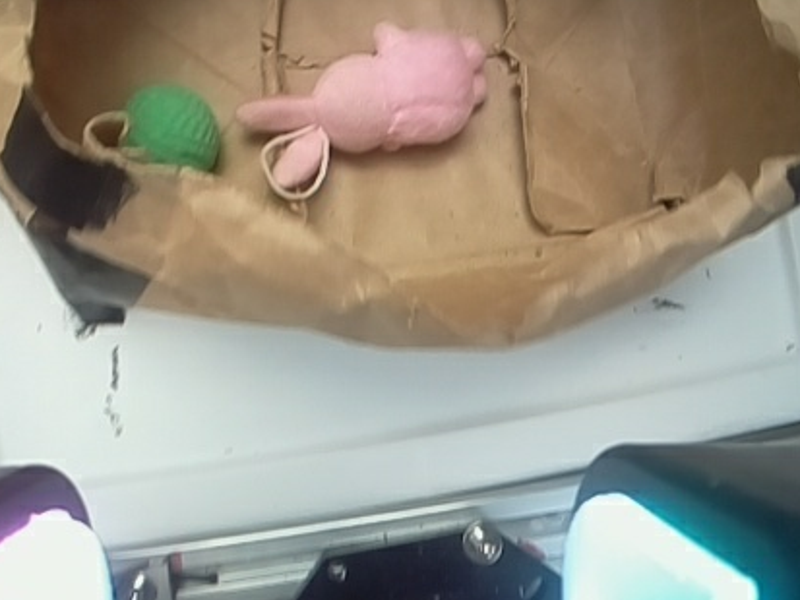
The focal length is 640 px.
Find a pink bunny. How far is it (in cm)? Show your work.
Location: (411, 93)
Edge pixels: (263, 156), (481, 47)
Apparent size = sqrt((481 - 263)^2 + (156 - 47)^2) = 244 px
True size ≈ 9.9 cm
Distance = focal length * true size / apparent size = 640 * 9.9 / 244 = 26.0 cm
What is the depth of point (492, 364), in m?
0.27
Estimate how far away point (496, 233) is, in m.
0.28
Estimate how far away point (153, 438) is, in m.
0.26
